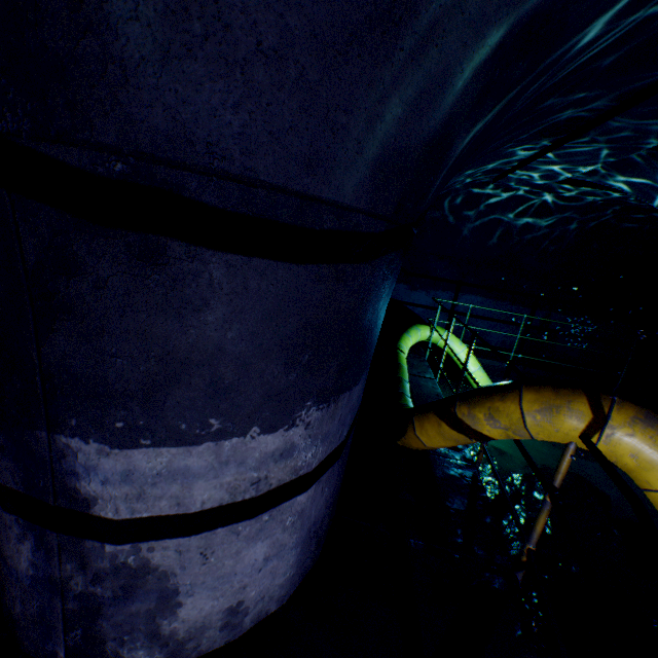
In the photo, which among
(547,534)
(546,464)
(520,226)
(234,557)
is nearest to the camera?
(234,557)

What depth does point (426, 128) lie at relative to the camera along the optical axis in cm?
119

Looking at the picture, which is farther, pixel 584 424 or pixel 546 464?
pixel 546 464

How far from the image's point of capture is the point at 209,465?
4.36 feet

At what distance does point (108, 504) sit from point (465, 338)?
936 cm

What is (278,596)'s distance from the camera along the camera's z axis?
1.90 m

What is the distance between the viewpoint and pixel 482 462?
16.7 feet

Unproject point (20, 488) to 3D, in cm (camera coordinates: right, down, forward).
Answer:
(-121, 63, 129)

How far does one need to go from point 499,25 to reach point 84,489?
2158 millimetres

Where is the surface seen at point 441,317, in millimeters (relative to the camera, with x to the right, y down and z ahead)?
(3173, -333, 9273)

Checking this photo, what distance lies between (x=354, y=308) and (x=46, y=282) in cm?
109

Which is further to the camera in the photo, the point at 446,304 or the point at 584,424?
the point at 446,304

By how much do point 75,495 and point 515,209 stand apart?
8799 millimetres

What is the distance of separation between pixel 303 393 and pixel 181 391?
0.52m

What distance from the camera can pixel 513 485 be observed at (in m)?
4.72

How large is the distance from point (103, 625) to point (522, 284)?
985 centimetres

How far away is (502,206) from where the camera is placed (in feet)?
24.6

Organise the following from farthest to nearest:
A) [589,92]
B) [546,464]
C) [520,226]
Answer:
[520,226] → [546,464] → [589,92]

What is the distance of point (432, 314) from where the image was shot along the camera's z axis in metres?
9.29

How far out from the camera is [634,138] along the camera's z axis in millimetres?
3625

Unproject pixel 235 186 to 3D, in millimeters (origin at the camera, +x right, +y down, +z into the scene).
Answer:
(-273, -417, 964)

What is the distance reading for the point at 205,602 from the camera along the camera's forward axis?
1.57 meters

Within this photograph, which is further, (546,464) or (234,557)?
(546,464)
